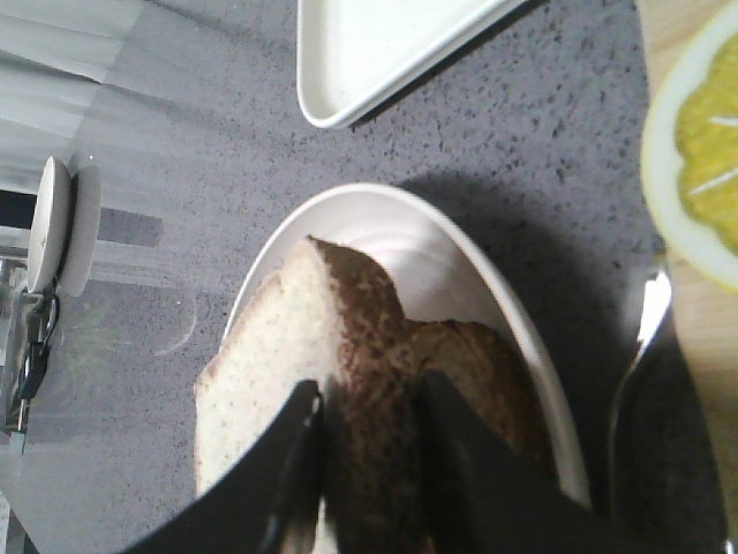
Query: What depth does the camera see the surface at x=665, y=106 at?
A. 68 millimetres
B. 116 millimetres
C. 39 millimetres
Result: B
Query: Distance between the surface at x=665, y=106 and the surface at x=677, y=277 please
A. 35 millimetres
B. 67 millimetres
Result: A
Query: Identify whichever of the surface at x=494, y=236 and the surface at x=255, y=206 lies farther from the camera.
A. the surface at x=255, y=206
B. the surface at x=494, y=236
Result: A
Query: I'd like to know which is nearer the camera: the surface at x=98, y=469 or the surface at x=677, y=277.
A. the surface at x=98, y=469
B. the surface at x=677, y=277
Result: B
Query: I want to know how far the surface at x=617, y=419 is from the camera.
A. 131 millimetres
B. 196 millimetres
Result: A
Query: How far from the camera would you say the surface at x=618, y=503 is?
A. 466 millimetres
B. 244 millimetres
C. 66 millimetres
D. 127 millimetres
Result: D
